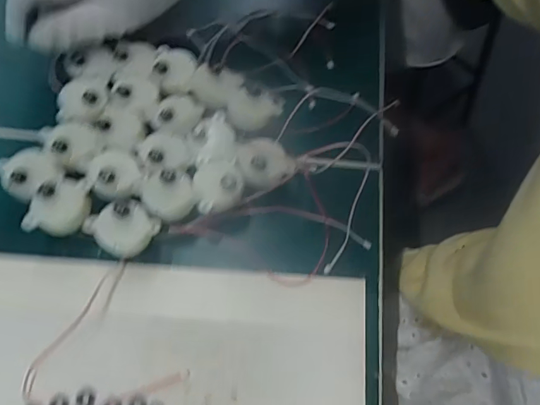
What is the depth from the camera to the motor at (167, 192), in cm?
31.4
